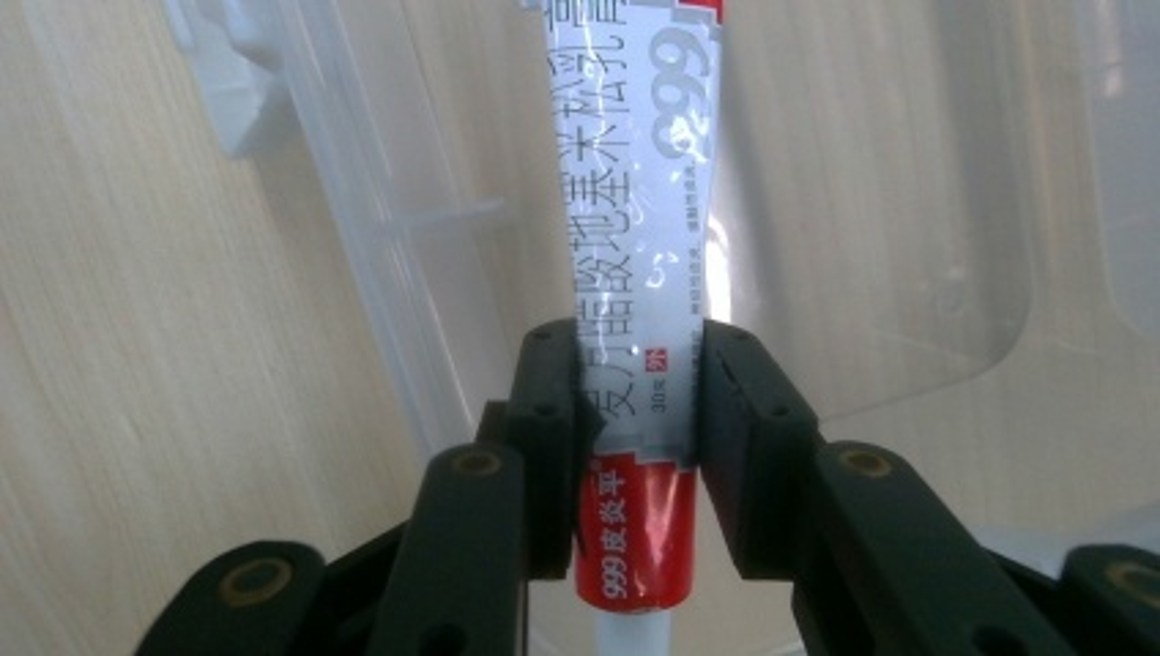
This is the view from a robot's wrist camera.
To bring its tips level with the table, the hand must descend 9 cm.
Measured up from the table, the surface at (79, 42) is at 0 cm.
